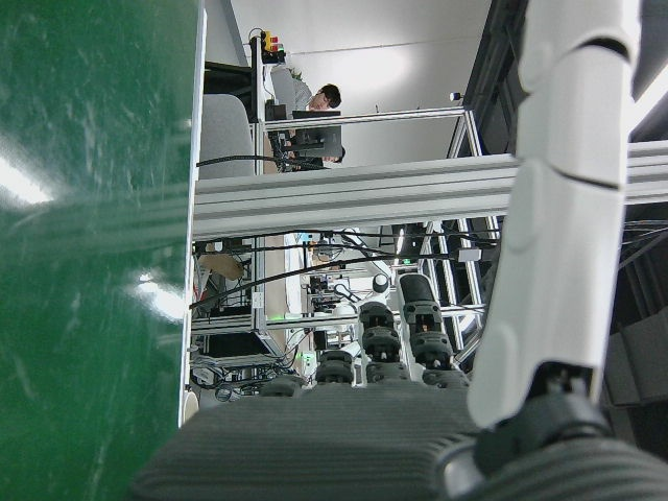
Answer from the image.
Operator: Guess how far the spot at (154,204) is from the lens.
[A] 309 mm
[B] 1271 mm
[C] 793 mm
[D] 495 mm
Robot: A
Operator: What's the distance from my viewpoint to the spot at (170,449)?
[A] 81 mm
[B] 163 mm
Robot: A
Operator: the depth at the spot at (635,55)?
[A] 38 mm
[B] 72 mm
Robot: B
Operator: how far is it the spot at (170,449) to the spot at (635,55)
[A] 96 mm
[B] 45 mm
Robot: A
